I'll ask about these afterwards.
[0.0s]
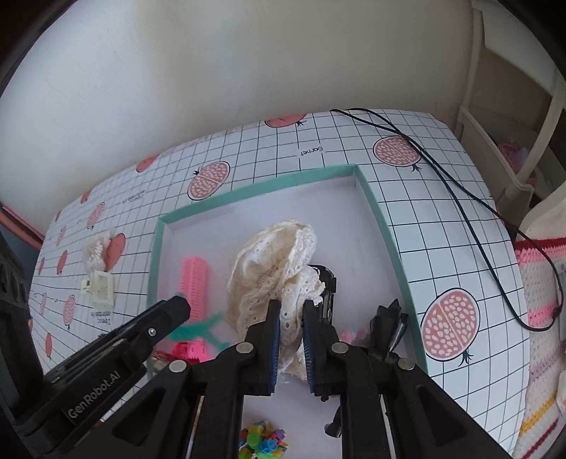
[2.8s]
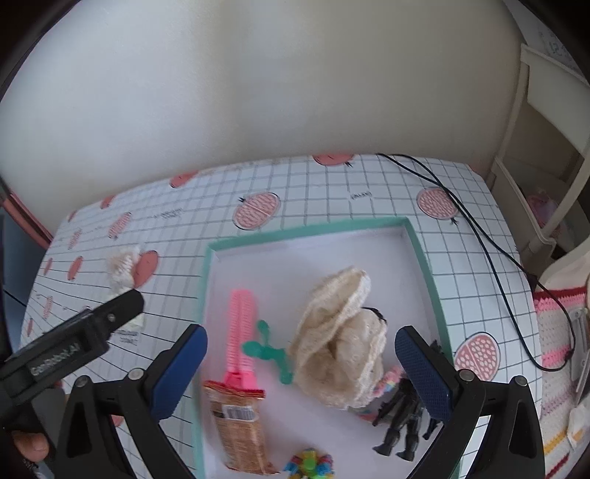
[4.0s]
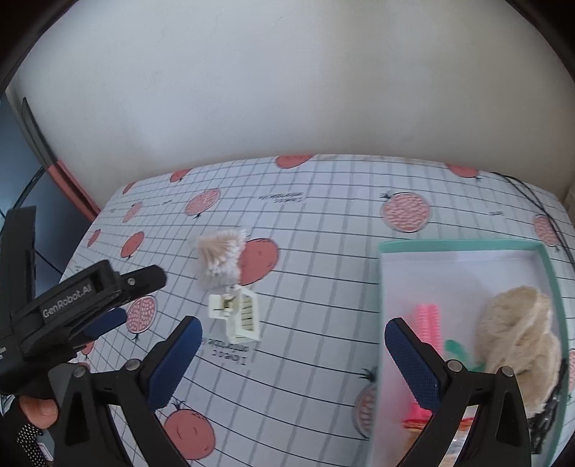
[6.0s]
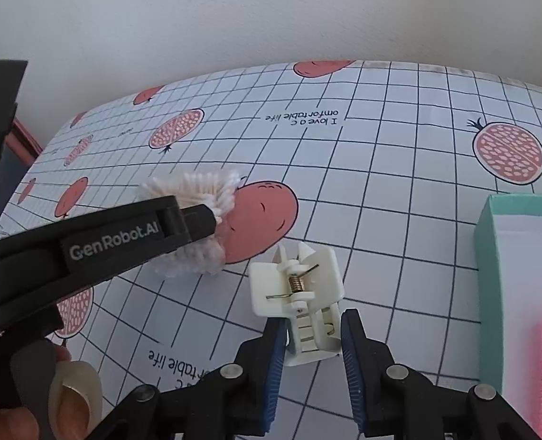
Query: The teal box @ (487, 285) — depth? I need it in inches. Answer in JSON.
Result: {"estimate_in": 4.2}
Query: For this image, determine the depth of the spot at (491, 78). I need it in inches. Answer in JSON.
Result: {"estimate_in": 8.1}
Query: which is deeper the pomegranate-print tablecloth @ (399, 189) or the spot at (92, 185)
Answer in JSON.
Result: {"estimate": "spot at (92, 185)"}
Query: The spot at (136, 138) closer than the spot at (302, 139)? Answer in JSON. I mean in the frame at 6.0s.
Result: {"estimate": false}
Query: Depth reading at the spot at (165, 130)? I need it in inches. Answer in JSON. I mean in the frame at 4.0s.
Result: {"estimate_in": 18.1}
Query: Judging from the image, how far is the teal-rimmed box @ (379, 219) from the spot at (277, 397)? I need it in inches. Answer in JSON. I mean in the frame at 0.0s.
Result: {"estimate_in": 6.9}
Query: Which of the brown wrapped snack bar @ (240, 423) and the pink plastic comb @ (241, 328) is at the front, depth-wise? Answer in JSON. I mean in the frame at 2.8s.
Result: {"estimate": "brown wrapped snack bar"}
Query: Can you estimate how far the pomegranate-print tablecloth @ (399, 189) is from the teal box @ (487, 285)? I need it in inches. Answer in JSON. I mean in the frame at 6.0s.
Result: {"estimate_in": 3.3}
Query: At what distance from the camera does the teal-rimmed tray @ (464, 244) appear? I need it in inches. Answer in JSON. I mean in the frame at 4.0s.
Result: {"estimate_in": 6.9}
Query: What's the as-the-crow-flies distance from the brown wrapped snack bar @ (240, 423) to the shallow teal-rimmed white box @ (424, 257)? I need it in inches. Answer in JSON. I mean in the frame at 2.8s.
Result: {"estimate_in": 8.7}
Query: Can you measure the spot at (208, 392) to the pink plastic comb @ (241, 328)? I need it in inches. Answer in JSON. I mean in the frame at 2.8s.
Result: {"estimate_in": 2.7}
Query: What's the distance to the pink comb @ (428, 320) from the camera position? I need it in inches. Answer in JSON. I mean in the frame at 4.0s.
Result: {"estimate_in": 5.8}
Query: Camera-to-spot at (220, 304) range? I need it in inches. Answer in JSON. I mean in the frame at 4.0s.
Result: {"estimate_in": 7.3}
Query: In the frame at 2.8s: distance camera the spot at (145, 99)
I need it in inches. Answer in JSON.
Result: {"estimate_in": 11.7}
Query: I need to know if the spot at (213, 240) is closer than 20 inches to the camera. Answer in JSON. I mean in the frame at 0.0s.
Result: {"estimate": true}
